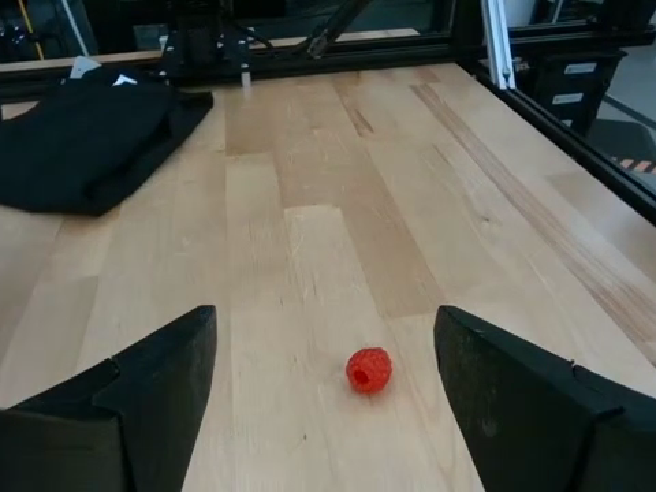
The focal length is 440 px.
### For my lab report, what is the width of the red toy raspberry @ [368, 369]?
about 2.4 cm

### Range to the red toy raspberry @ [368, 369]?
about 23.1 cm

